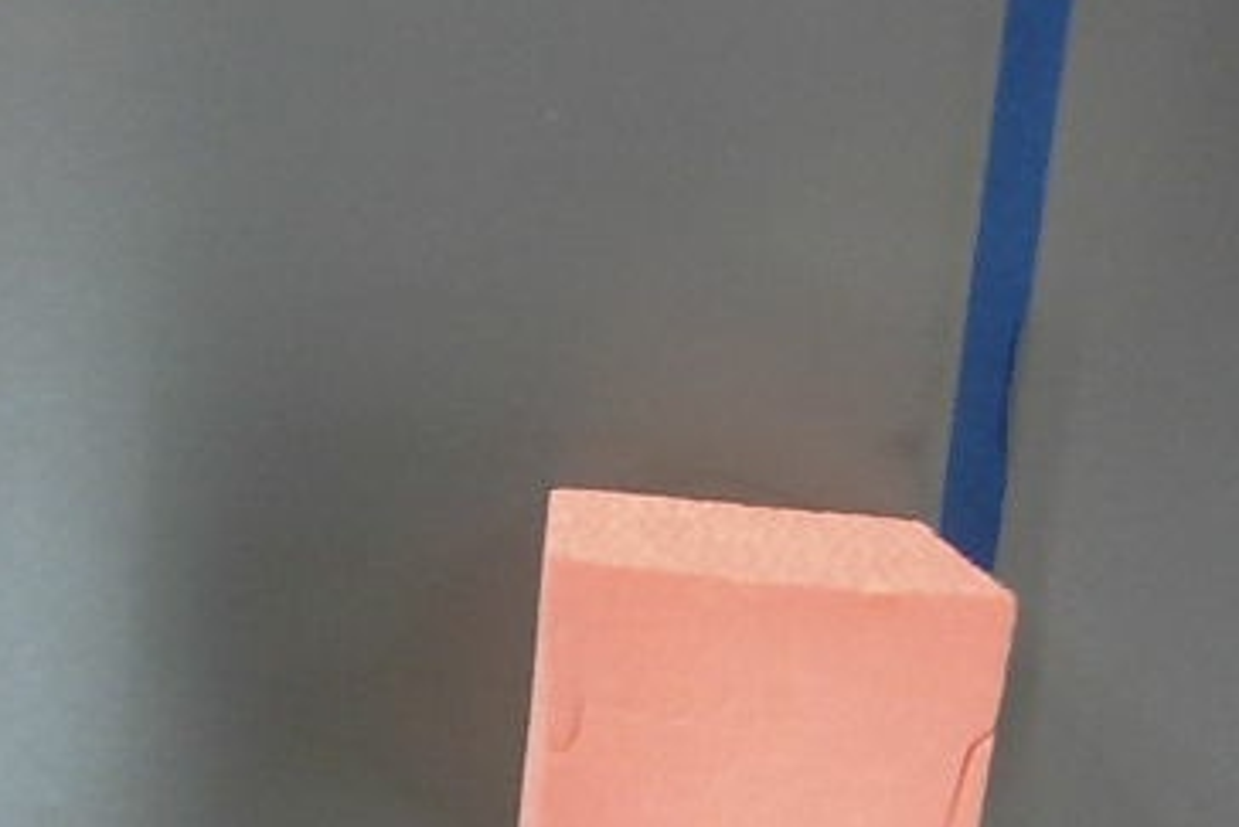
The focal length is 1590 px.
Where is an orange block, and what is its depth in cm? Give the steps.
Pixel: (760, 777)
Edge pixels: (526, 758), (980, 799)
Span in pixels = sqrt((980 - 526)^2 + (799 - 758)^2) = 456 px
True span ≈ 5.7 cm
Depth = focal length * true span / span in pixels = 1590 * 5.7 / 456 = 19.9 cm
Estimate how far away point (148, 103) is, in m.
0.240
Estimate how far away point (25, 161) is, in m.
0.241
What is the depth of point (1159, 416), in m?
0.250
